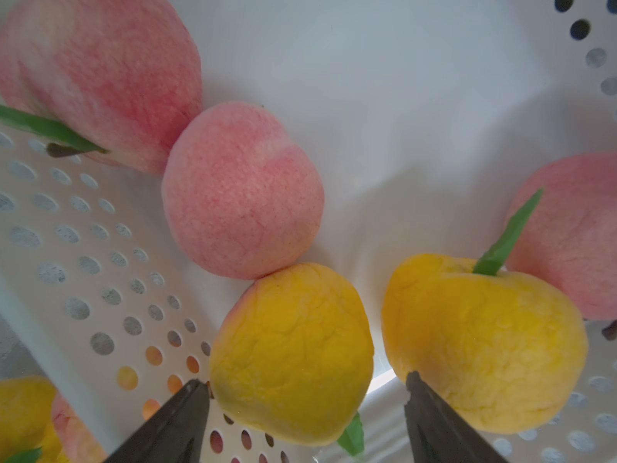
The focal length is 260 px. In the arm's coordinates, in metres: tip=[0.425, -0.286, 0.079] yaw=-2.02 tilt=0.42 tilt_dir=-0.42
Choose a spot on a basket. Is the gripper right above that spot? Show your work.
Basket: at (67, 241)
Going straight down, the gripper lands at: (309, 386)
Offset right in the image ≈ -0.099 m
Offset up in the image ≈ 0.050 m
Image right, in the arm's axes = (cos(yaw), sin(yaw)) = (cos(-2.02), sin(-2.02)) = (-0.434, -0.901)
Image up, in the arm's axes = (-sin(yaw), cos(yaw)) = (0.901, -0.434)
Move = offset right × image right + offset up × image up = -0.099 × (-0.434, -0.901) + 0.050 × (0.901, -0.434) = (0.088, 0.067) m
New position = tip + move = (0.425, -0.286) + (0.088, 0.067) = (0.513, -0.219) m
Length of the move = √(0.088² + 0.067²) = 0.111 m
Lined up (within 0.02 m)? 0.111 ≥ 0.02, so no
